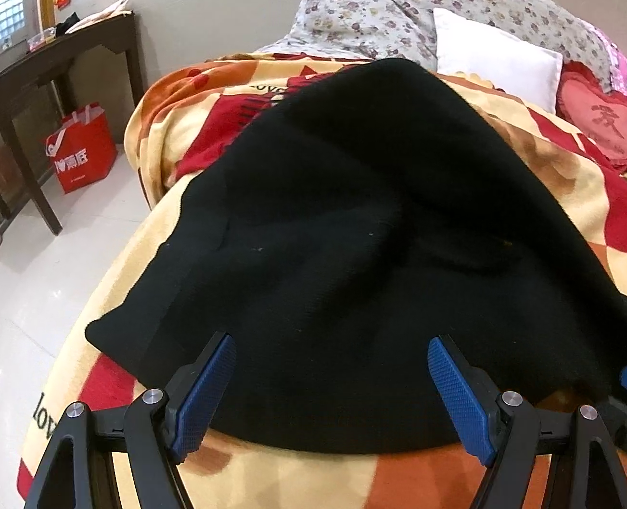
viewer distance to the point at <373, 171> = 190 mm
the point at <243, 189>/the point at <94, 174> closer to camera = The point at <243, 189>
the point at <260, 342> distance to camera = 143 mm
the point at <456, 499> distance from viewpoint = 103 mm
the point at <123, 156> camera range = 1341 mm
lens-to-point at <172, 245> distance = 189 mm
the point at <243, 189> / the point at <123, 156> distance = 1609 mm
